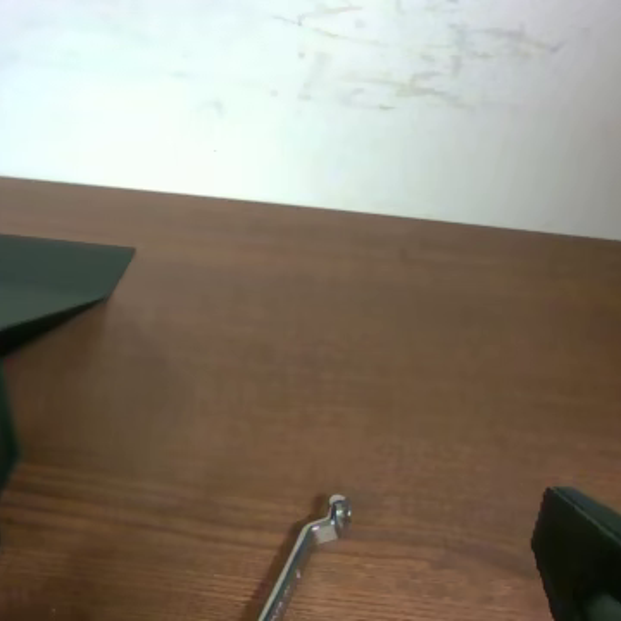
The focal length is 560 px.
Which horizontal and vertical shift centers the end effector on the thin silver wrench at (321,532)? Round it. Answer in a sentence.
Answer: That's 3 cm to the right and 15 cm down.
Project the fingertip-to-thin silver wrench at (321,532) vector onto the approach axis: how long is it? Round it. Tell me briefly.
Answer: Approximately 14 cm.
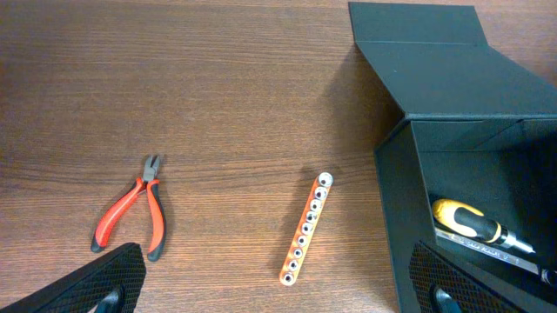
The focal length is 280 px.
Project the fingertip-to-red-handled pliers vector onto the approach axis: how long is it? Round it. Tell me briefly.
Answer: Approximately 18 cm.
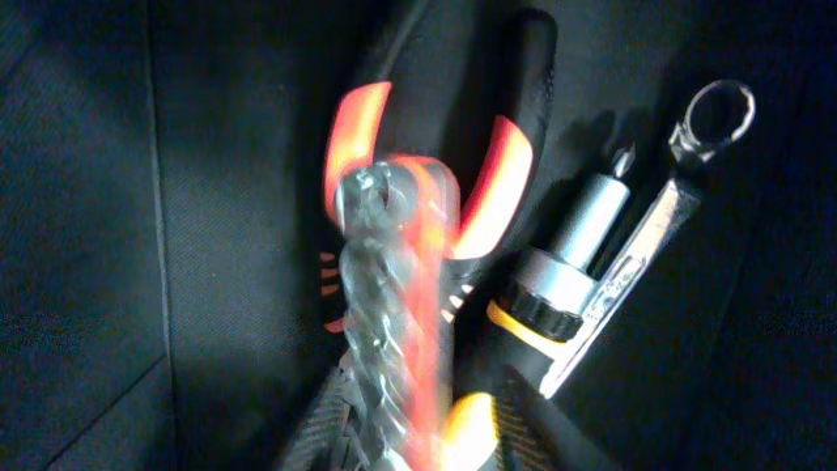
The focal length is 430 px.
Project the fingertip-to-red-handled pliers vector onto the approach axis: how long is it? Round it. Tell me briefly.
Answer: Approximately 4 cm.
